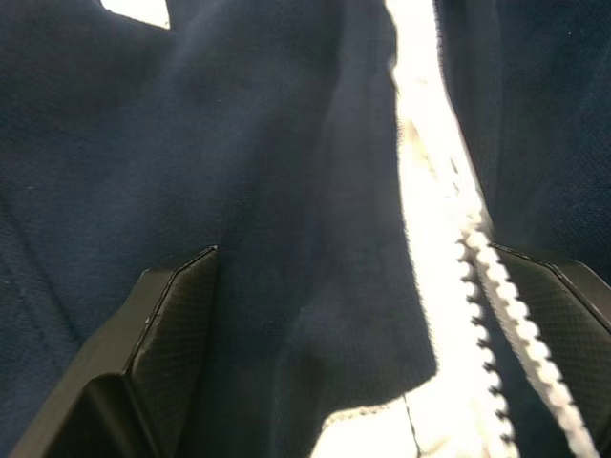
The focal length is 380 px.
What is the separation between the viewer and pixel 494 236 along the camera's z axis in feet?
0.34

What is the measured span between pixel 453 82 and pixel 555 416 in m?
0.09

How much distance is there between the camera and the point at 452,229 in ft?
0.33

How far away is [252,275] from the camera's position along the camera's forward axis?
0.10 metres

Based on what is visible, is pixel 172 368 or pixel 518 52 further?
pixel 518 52

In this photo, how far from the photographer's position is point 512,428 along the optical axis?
8.1cm

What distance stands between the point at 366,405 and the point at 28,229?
0.09 m

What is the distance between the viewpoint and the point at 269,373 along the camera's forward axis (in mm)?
92

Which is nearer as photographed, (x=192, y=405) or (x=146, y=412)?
(x=146, y=412)

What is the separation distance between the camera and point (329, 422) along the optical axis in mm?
87

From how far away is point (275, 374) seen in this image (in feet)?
0.30

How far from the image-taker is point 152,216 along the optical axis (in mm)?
97

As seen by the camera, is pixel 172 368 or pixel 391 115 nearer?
pixel 172 368

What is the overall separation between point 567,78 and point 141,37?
4.91 inches

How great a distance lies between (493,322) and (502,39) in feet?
0.28

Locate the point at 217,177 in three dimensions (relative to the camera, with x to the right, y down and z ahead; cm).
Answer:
(-2.4, -1.5, 10.4)

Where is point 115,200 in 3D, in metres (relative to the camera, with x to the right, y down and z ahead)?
(-0.049, -0.008, 0.097)

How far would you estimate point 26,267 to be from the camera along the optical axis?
84 mm

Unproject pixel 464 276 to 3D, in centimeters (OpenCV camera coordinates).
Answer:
(4.0, 1.2, 9.5)

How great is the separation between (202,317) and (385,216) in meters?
0.06
